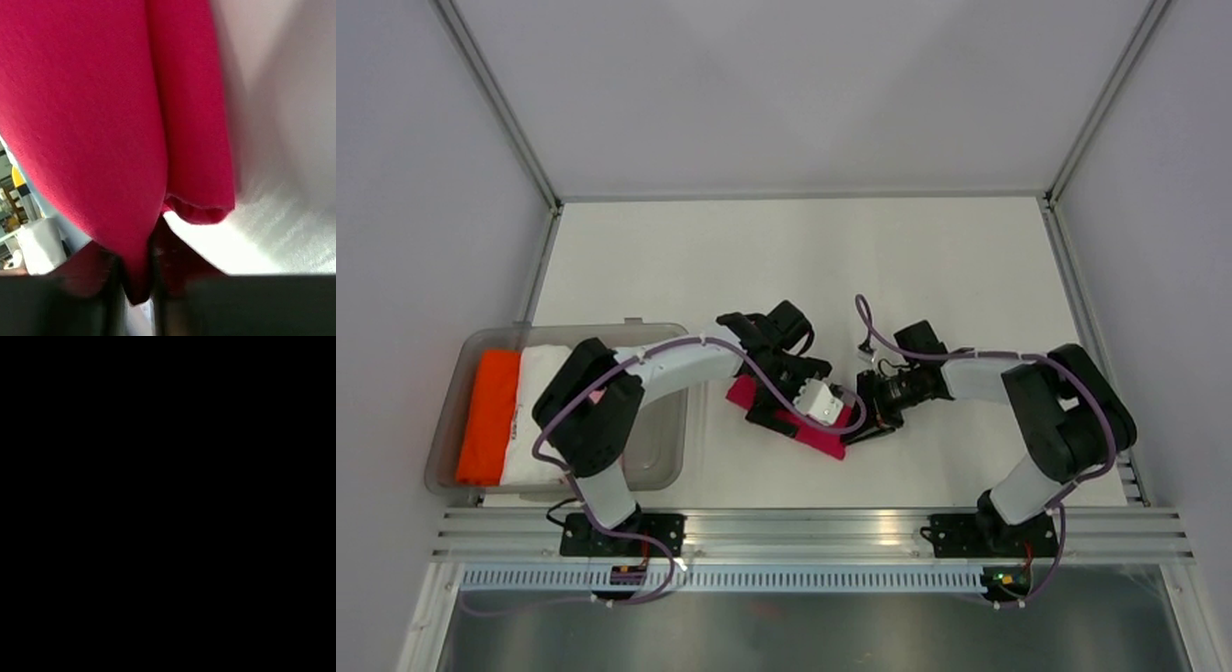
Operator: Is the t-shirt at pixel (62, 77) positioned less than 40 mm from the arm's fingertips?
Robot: no
